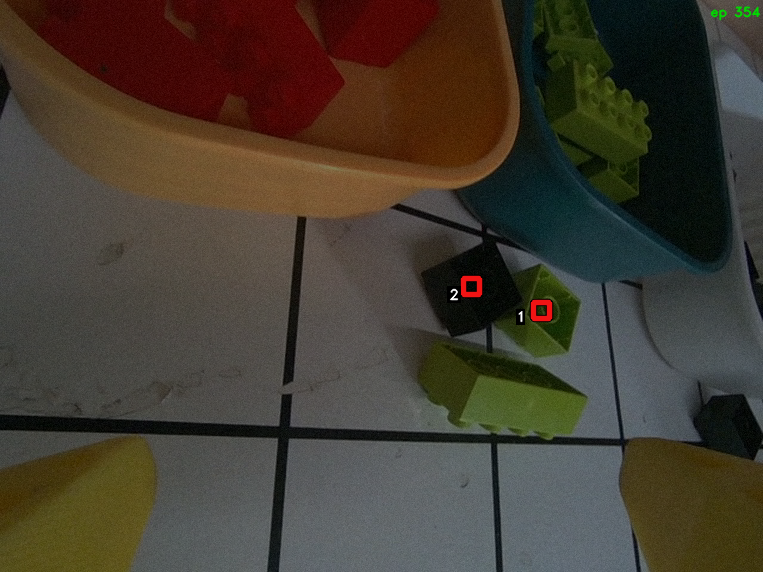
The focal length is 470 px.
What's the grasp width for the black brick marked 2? 3.7 cm
